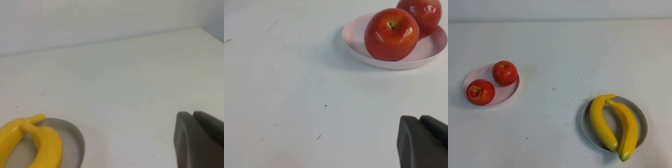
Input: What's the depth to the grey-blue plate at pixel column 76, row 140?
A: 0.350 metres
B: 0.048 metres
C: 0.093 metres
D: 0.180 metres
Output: A
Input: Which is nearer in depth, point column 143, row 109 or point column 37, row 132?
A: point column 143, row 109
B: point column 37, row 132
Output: B
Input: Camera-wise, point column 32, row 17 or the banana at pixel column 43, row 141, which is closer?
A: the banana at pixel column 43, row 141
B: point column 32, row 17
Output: A
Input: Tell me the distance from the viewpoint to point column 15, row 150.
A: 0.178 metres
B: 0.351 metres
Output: B
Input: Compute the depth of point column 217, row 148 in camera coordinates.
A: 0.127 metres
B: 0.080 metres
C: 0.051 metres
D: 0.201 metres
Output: B
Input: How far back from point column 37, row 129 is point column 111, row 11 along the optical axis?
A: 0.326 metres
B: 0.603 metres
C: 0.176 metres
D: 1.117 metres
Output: A
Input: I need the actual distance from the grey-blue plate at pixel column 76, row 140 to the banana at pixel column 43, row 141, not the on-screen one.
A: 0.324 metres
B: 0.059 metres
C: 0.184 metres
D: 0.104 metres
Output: B
